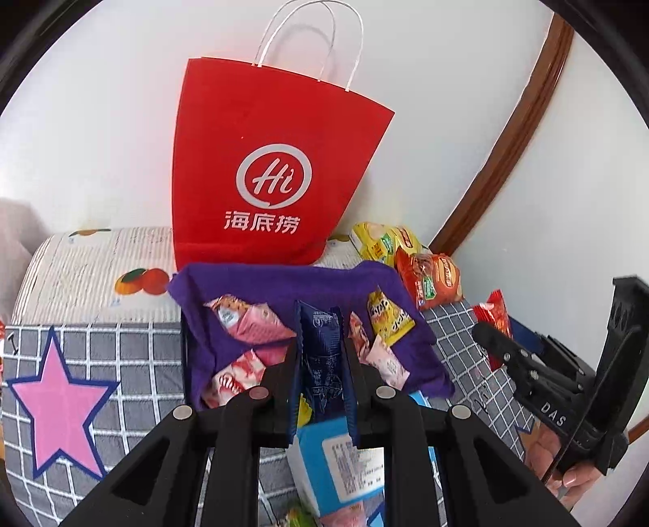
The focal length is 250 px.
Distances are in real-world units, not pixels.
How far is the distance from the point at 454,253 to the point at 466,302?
229mm

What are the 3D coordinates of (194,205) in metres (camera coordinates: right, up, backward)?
(-0.141, 0.085, -0.247)

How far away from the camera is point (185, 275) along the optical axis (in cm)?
26.7

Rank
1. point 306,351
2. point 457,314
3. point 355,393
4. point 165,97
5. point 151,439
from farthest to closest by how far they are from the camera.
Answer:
1. point 457,314
2. point 165,97
3. point 306,351
4. point 355,393
5. point 151,439

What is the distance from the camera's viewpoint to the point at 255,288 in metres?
0.319

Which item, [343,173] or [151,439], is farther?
[343,173]

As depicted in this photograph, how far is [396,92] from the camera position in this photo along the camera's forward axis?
31.6 cm

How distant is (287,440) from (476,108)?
25.32 inches

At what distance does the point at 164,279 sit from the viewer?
29.4 cm

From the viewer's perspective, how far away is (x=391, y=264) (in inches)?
17.72

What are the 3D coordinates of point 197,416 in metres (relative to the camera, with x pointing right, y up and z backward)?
(-0.039, -0.044, -0.065)

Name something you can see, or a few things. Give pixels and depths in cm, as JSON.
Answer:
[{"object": "purple cloth", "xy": [284, 284], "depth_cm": 33.9}, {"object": "red paper bag", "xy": [268, 178], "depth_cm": 25.1}, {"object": "dark blue packet", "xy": [323, 353], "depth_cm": 11.0}]

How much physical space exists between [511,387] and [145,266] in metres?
0.717

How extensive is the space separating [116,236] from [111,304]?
0.135 metres

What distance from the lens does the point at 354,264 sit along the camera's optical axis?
46.8cm

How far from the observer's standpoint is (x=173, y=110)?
0.230 metres

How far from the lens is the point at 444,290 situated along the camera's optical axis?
17.66 inches

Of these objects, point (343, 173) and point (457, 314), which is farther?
point (457, 314)
